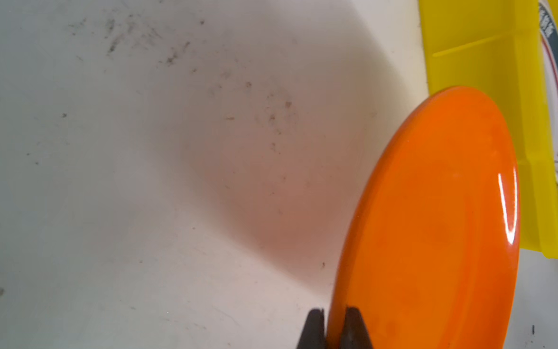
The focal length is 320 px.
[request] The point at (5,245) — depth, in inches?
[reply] 5.0
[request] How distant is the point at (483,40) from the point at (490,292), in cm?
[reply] 18.1
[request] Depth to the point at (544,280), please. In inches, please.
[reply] 19.5
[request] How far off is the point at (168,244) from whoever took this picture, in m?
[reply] 0.157
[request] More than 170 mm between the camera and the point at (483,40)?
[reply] yes
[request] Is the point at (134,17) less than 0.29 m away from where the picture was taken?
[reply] yes
